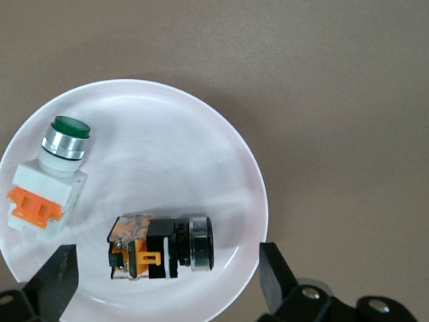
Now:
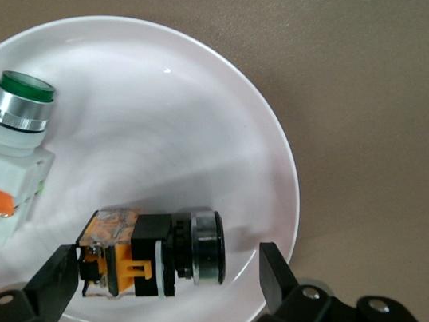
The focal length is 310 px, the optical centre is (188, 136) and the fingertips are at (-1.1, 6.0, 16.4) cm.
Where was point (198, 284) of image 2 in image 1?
[194, 269]
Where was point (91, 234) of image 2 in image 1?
[117, 233]
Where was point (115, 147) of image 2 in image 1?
[132, 169]
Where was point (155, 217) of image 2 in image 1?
[163, 221]
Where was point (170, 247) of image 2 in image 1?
[174, 242]
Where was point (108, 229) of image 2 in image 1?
[128, 230]
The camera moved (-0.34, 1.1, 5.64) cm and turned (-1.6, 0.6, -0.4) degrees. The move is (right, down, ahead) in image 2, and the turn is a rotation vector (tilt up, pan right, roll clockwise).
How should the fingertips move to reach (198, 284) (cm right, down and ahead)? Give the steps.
Same point in image 1: (194, 269)
Lens distortion: small
Without the rotation = (194, 269) rotated by (1.6, -0.6, 0.4) degrees = (190, 259)
Parallax in y = 259 - 284 = -25 px
Pixels from centre = 259 - 136 = 123 px
Depth = (focal length · move down - pixels from centre · move ahead) / parallax = (310 · 1.1 - 123 · 5.64) / (-25) = (341 - 693.72) / (-25) = -352.72 / (-25) = 14.1 cm
Right of the camera = (x - centre x) · depth / focal length = (198 - 188) · 14.1 / 310 = 0.5 cm
Down from the camera = (y - centre y) · depth / focal length = (284 - 136) · 14.1 / 310 = 6.7 cm
From the fingertips = (right, down, depth) - fingertips = (0.5, 6.7, 14.1) - (-1.1, 6.0, 16.4) = (1.6, 0.7, -2.3) cm
Would closing now pinch that exact spot? yes
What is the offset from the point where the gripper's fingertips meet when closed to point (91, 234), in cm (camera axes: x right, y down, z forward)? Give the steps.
Same point in image 1: (117, 233)
Lens distortion: small
Without the rotation = (117, 233) rotated by (1.6, -0.6, 0.4) degrees = (114, 223)
Parallax in x = 114 - 91 = 23 px
Pixels from centre = 114 - 188 = -74 px
Depth = (focal length · move right - pixels from centre · move ahead) / parallax = (310 · (-0.34) - (-74) · 5.64) / 23 = (-105.4 - (-417.36)) / 23 = 311.96 / 23 = 13.6 cm
Right of the camera = (x - centre x) · depth / focal length = (91 - 188) · 13.6 / 310 = -4.3 cm
Down from the camera = (y - centre y) · depth / focal length = (234 - 136) · 13.6 / 310 = 4.3 cm
From the fingertips = (right, down, depth) - fingertips = (-4.3, 4.3, 13.6) - (-1.1, 6.0, 16.4) = (-3.2, -1.7, -2.8) cm
Would closing now pinch that exact spot? no
